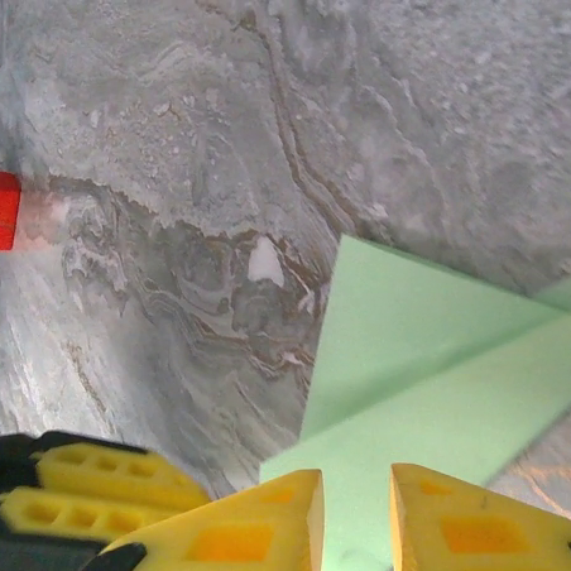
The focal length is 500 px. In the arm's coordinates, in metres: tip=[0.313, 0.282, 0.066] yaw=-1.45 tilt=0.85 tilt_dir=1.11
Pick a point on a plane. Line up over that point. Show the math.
Plane: pixel (451, 366)
Going straight down, the gripper lands at: (479, 438)
Gap right in the image ≈ -0.006 m
Gap up in the image ≈ 0.018 m
Image right, in the arm's axes = (cos(yaw), sin(yaw)) = (cos(-1.45), sin(-1.45)) = (0.121, -0.993)
Image up, in the arm's axes = (-sin(yaw), cos(yaw)) = (0.993, 0.121)
Move = gap right × image right + gap up × image up = -0.006 × (0.121, -0.993) + 0.018 × (0.993, 0.121) = (0.017, 0.008) m
Target = tip + move = (0.313, 0.282) + (0.017, 0.008) = (0.330, 0.290) m
Distance to move = √(0.017² + 0.008²) = 0.019 m
Lined up before the move (within 0.02 m)? 0.019 < 0.02, so yes
